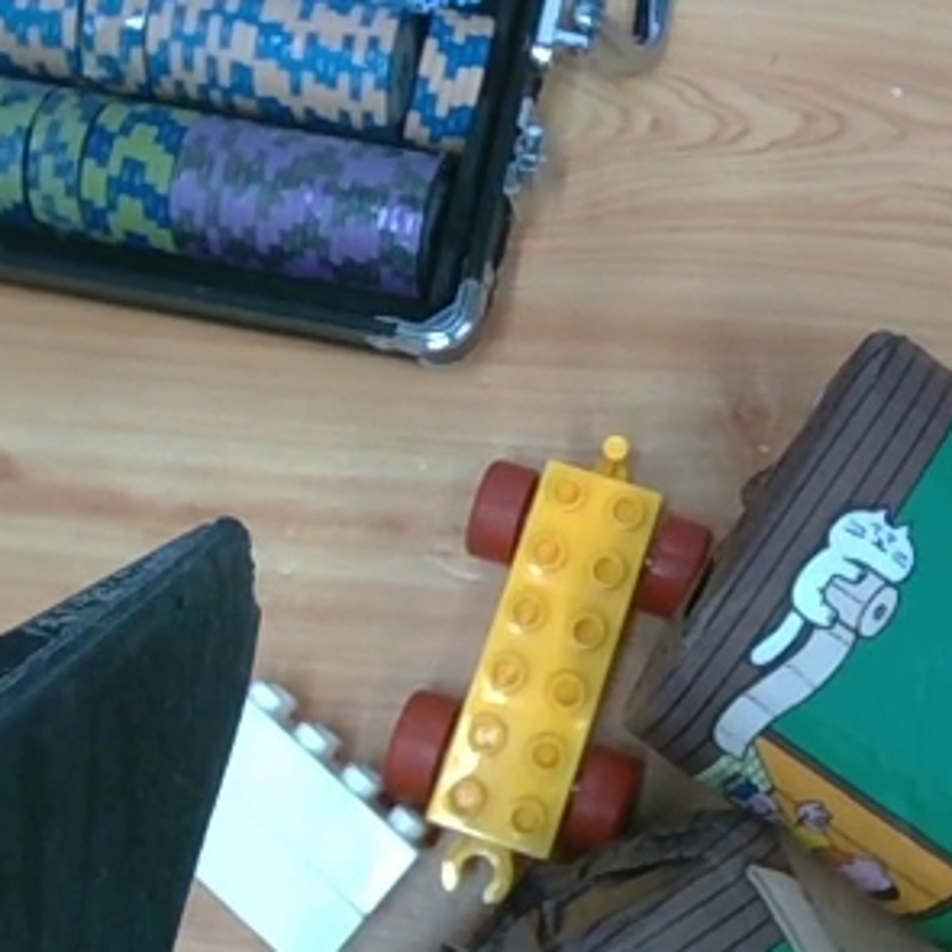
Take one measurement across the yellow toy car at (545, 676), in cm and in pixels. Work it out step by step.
Real span: about 11.3 cm
Edge pixels: (480, 867), (627, 443)
Span in the image = sqrt((627 - 480)^2 + (867 - 443)^2) = 449 px
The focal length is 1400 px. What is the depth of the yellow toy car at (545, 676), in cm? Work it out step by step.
Distance from the camera = focal length * real span / span in the image = 1400 * 11.3 / 449 = 35.2 cm
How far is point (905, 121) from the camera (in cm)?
42.3
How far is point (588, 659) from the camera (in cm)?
35.3
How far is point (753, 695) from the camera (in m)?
0.287
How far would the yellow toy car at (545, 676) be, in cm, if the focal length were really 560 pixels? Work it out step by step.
Distance from the camera = focal length * real span / span in the image = 560 * 11.3 / 449 = 14.1 cm
